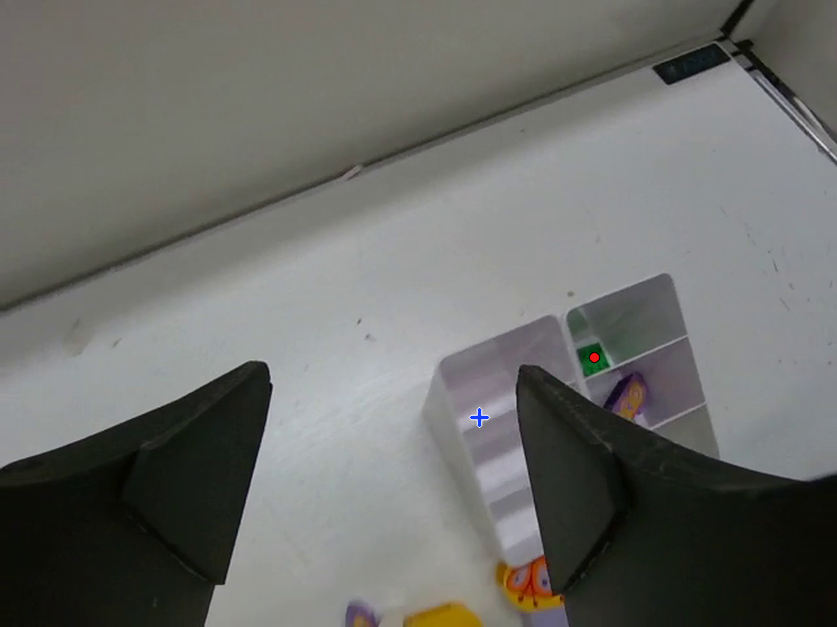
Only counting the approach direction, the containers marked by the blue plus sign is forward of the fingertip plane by 5.6 in.
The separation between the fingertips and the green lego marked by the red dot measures 14.9 in.
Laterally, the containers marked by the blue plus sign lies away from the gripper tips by 2.7 in to the right.
